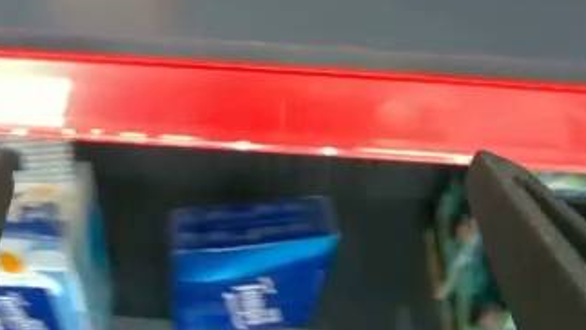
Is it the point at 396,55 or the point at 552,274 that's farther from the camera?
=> The point at 396,55
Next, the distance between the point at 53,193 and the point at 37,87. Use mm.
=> Roughly 223 mm
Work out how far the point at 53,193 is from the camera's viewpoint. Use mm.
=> Roughly 458 mm
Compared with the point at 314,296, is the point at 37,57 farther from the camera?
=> No
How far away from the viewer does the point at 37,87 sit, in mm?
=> Roughly 257 mm
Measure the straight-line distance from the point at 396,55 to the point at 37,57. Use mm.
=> Roughly 159 mm
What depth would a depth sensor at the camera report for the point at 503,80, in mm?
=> Roughly 282 mm
